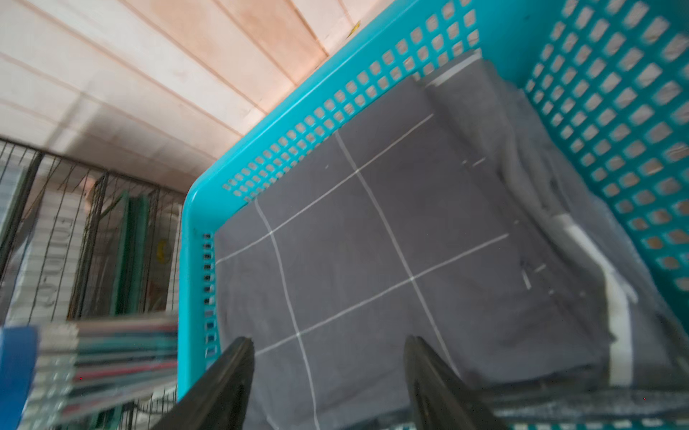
depth from camera for the spot at pixel column 215, row 334
In cm, please. Format: JSON
=> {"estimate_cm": 21.6}
depth from camera for the spot at pixel column 606, row 92
In cm, please. Format: JSON
=> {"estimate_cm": 12.8}
depth from camera for the spot at pixel column 393, row 372
In cm, please. Format: JSON
=> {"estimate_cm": 15.3}
depth from camera for the spot at pixel column 435, row 272
In cm, please. Format: JSON
=> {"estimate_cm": 14.9}
depth from camera for the spot at pixel column 83, row 327
In cm, please. Format: JSON
=> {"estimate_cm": 18.2}
depth from camera for the spot at pixel column 314, row 210
In cm, please. Format: JSON
=> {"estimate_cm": 19.9}
